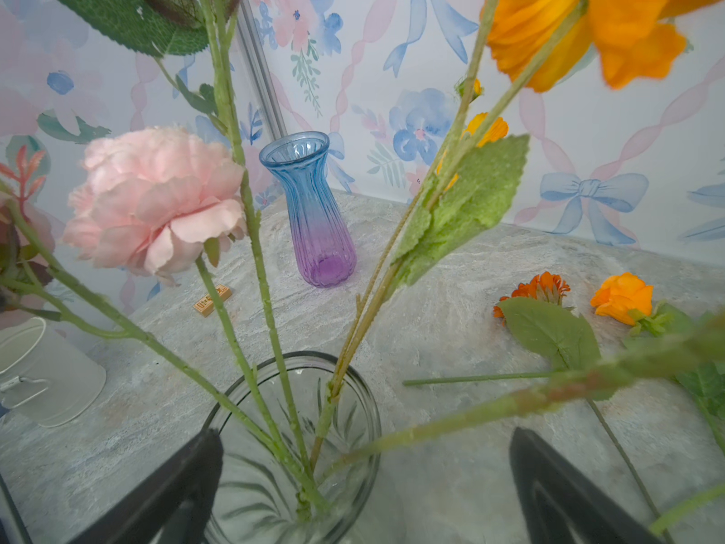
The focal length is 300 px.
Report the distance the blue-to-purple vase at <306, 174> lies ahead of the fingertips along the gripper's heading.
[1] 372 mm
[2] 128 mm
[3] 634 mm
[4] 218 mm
[1]
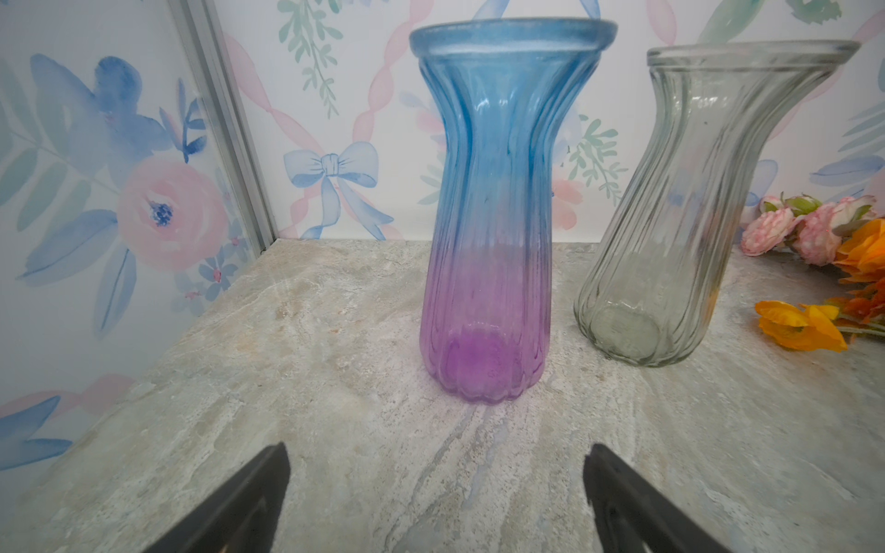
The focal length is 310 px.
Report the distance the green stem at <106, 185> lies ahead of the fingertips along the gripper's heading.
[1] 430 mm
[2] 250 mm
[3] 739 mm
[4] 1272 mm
[2]
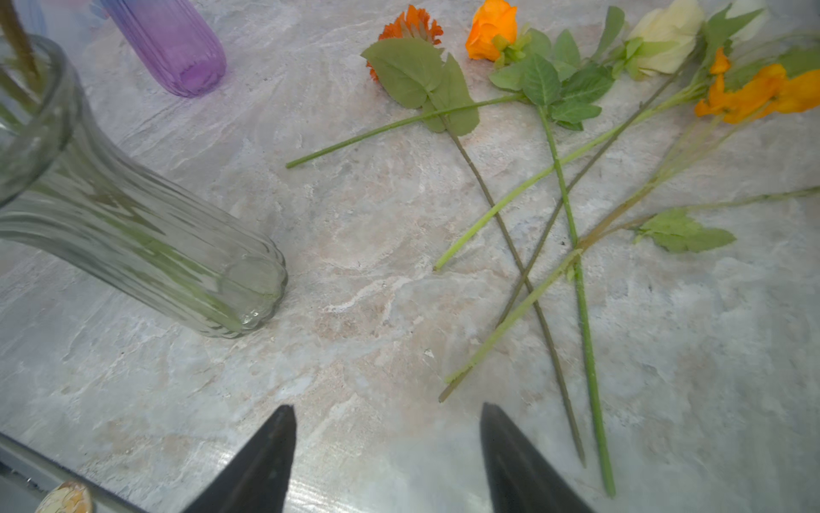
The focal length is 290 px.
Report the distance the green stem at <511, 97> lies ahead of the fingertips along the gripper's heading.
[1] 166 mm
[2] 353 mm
[2]
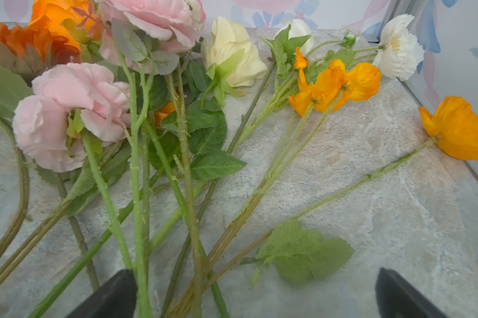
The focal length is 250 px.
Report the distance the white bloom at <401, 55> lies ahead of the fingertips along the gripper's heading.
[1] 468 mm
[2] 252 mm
[2]
